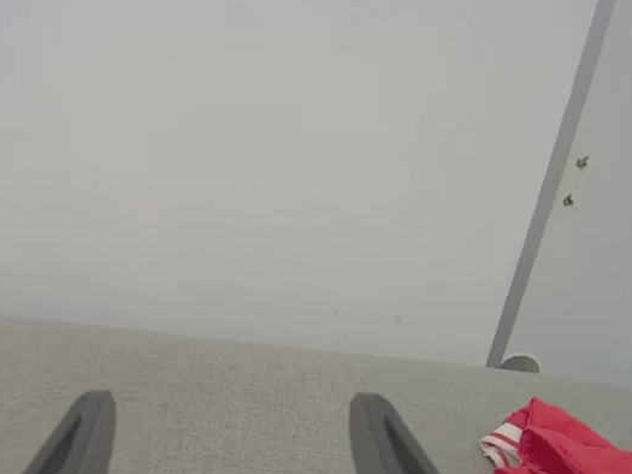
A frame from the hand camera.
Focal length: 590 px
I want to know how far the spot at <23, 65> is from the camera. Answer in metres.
0.516 m

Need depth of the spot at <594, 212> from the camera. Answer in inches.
24.1 in

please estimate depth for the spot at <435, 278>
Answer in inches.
23.8 in

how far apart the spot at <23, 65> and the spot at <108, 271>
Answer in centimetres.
20.9 cm

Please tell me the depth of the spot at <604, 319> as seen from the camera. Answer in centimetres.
66.2 cm

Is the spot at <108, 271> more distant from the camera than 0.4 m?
yes

